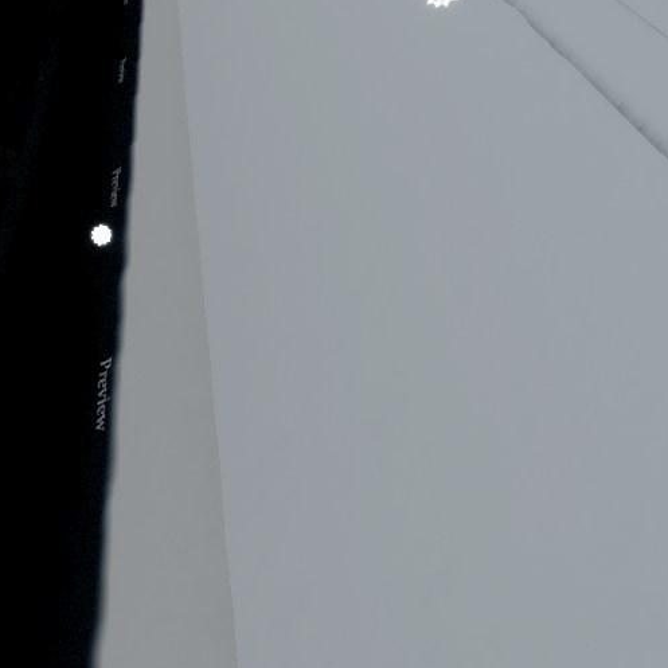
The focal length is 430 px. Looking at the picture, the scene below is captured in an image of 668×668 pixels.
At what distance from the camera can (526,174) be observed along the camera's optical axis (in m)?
2.20

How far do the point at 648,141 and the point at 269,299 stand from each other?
202cm

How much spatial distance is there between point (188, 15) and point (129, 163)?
1816mm

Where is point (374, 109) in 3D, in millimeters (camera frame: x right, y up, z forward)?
(267, 1515, 2806)

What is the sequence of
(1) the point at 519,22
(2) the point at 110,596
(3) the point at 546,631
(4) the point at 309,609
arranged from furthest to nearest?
1. (2) the point at 110,596
2. (1) the point at 519,22
3. (4) the point at 309,609
4. (3) the point at 546,631

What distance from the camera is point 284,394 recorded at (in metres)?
2.31

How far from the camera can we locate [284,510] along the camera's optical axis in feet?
6.84

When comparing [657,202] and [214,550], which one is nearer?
[657,202]

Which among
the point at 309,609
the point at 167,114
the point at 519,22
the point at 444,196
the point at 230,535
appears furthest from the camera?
the point at 167,114

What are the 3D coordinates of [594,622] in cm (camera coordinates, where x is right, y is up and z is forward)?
(84, -93, 158)

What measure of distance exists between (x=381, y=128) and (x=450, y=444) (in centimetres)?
197

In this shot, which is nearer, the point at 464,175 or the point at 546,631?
the point at 546,631

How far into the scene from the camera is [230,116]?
3.44 metres

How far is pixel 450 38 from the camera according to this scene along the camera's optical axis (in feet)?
9.02

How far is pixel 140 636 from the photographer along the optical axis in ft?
8.69

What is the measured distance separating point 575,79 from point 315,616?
9.43 feet

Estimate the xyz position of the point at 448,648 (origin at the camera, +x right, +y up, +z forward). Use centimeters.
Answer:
(40, -111, 169)

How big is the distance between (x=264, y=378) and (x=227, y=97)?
2664mm

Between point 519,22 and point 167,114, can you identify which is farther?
point 167,114

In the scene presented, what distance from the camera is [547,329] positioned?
1925mm

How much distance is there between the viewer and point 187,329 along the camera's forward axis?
3.40 m

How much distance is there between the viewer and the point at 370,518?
1.93 metres

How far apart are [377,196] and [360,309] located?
724mm
